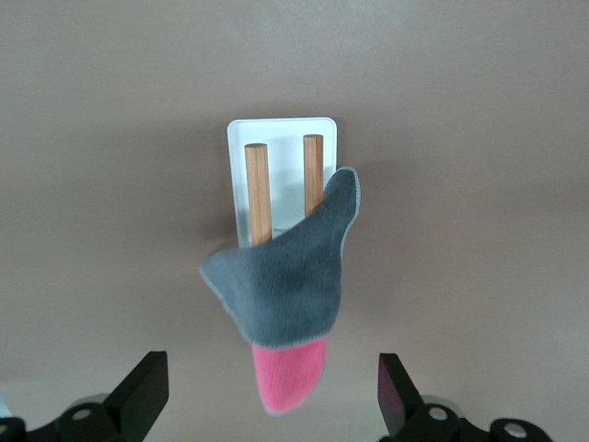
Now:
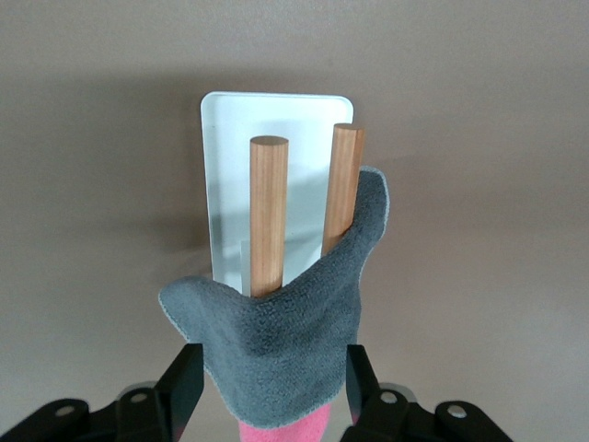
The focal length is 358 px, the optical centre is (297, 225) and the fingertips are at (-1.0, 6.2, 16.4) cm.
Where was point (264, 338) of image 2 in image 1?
[260, 273]
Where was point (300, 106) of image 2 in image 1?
[297, 126]
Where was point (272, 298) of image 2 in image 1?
[264, 245]
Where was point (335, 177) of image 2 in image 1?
[307, 170]
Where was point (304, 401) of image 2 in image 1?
[296, 332]
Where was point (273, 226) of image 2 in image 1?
[261, 197]
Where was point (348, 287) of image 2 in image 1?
[323, 247]
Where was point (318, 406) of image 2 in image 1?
[309, 339]
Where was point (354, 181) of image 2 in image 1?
[319, 172]
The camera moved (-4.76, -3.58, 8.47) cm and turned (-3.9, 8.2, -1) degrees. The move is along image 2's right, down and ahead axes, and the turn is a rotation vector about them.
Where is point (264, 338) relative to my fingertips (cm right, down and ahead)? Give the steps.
In image 1: (260, 273)
Lens distortion: small
Corrected for the turn = (260, 273) rotated by (3.9, -8.2, 1) degrees = (207, 248)
Parallax in y = 248 − 338 = -90 px
Pixels from centre = 248 − 225 = 23 px
Depth = (focal length × move down − pixels from centre × move ahead) ÷ parallax = (358 × (-3.58) − 23 × 8.47) ÷ (-90) = (-1281.64 − 194.81) ÷ (-90) = -1476.45 ÷ (-90) = 16.4 cm
Right of the camera = (x − centre x) × depth ÷ focal length = (264 − 297) × 16.4 ÷ 358 = -1.5 cm
Down from the camera = (y − centre y) × depth ÷ focal length = (338 − 225) × 16.4 ÷ 358 = 5.2 cm
Offset = (right, down, depth) − fingertips = (-1.5, 5.2, 16.4) − (-1.0, 6.2, 16.4) = (-0.5, -1.0, 0.0) cm
If I closed now, would that point be between the fingertips? maybe
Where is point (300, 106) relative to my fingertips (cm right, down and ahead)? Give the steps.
In image 1: (297, 126)
Lens distortion: small
Corrected for the turn = (297, 126) rotated by (3.9, -8.2, 1) degrees = (247, 98)
Parallax in x = 247 − 300 = -53 px
Pixels from centre = 247 − 297 = -50 px
Depth = (focal length × move right − pixels from centre × move ahead) ÷ parallax = (358 × (-4.76) − (-50) × 8.47) ÷ (-53) = (-1704.08 − (-423.5)) ÷ (-53) = -1280.58 ÷ (-53) = 24.2 cm
Right of the camera = (x − centre x) × depth ÷ focal length = (300 − 297) × 24.2 ÷ 358 = 0.2 cm
Down from the camera = (y − centre y) × depth ÷ focal length = (106 − 225) × 24.2 ÷ 358 = -8.0 cm
Offset = (right, down, depth) − fingertips = (0.2, -8.0, 24.2) − (-1.0, 6.2, 16.4) = (1.2, -14.2, 7.8) cm
If I closed now, would that point be between the fingertips? no
